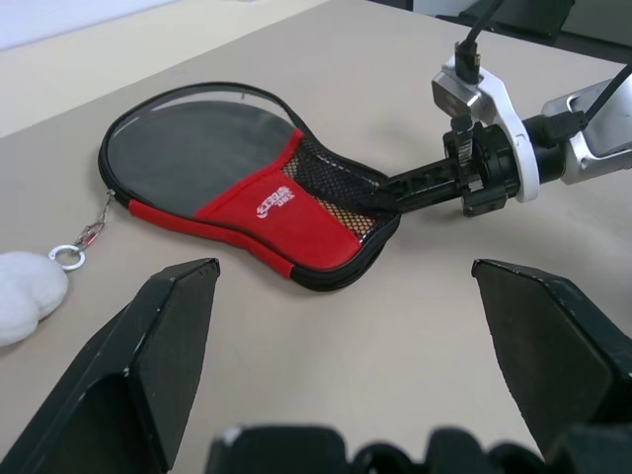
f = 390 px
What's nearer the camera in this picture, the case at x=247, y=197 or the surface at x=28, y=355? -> the surface at x=28, y=355
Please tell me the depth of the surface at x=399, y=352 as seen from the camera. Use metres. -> 0.247 metres
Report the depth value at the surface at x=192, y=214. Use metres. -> 0.297 metres
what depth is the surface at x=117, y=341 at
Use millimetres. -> 62 millimetres
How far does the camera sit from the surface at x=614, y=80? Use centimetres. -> 25.1 centimetres
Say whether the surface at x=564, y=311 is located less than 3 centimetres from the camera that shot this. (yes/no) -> no
